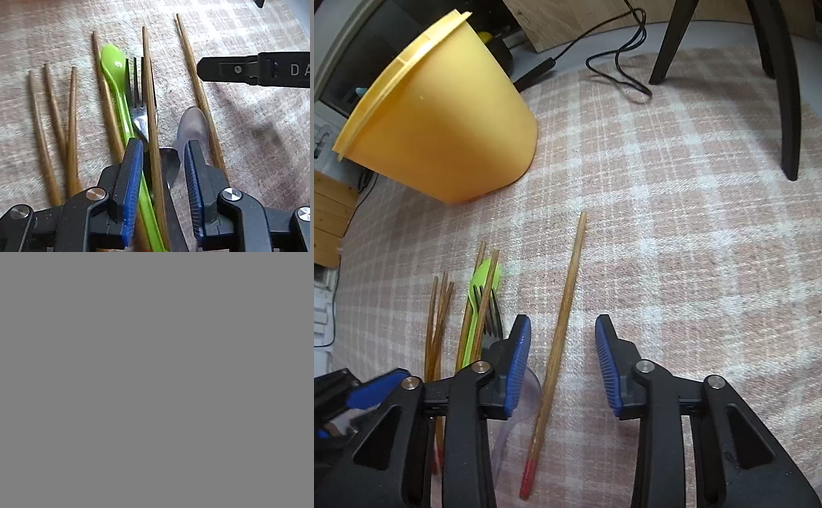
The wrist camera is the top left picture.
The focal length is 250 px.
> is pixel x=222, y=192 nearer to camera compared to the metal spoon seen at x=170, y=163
Yep.
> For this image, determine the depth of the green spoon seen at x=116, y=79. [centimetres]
Roughly 18.4 centimetres.
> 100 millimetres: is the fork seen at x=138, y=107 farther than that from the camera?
Yep.
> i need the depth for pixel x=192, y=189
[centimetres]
Roughly 9.1 centimetres.
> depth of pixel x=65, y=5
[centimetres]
Roughly 19.5 centimetres.
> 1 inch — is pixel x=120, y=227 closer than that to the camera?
Nope.
